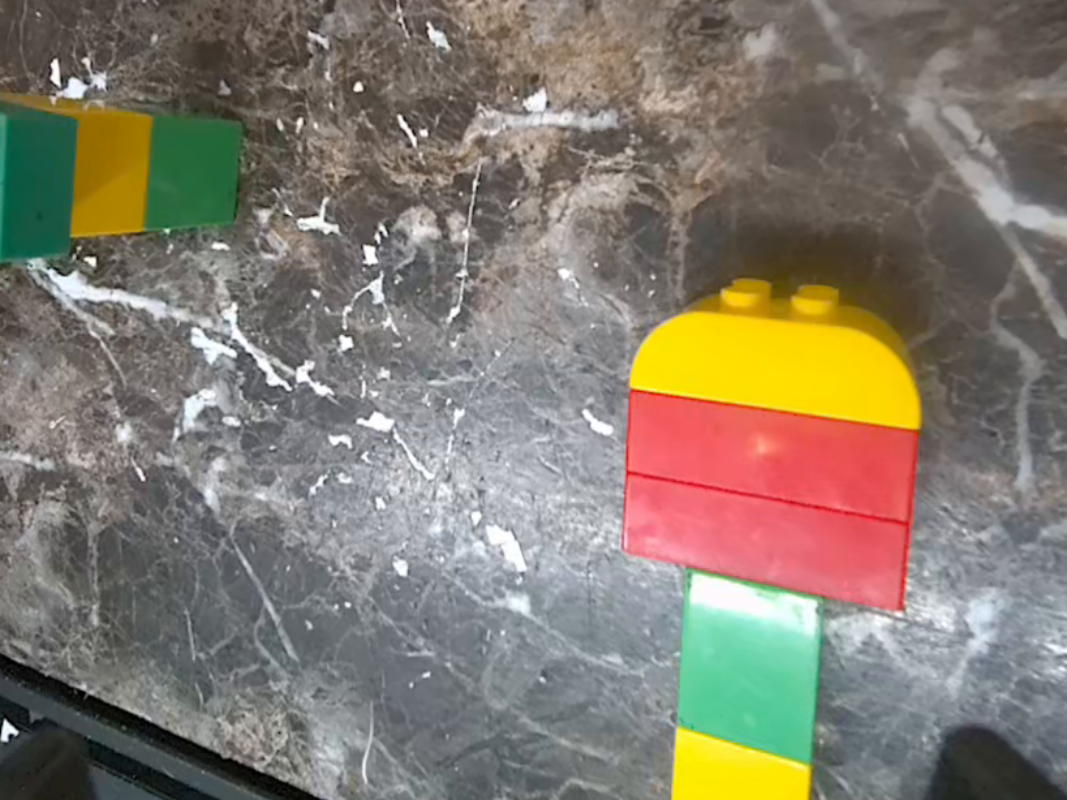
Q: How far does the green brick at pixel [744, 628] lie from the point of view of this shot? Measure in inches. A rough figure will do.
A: Roughly 8 inches.
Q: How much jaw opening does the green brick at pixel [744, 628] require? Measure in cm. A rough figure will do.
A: Roughly 3 centimeters.
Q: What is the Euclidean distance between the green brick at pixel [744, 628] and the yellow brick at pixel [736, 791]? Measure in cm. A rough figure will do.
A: Roughly 4 centimeters.
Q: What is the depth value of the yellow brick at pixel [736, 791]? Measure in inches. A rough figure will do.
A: Roughly 8 inches.
